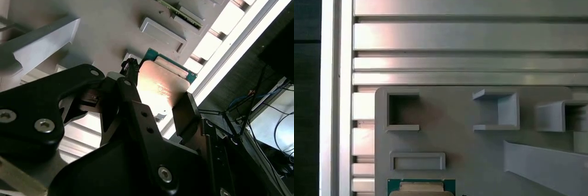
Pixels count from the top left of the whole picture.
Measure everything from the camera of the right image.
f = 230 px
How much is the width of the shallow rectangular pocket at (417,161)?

A gripper closing on the shallow rectangular pocket at (417,161) needs an opening of about 0.019 metres.

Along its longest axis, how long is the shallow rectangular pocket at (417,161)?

The estimate for the length of the shallow rectangular pocket at (417,161) is 0.056 metres.

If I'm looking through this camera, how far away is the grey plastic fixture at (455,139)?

The grey plastic fixture at (455,139) sits 0.253 metres from the camera.

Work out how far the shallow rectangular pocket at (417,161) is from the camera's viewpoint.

The distance between the camera and the shallow rectangular pocket at (417,161) comes out to 0.244 metres.

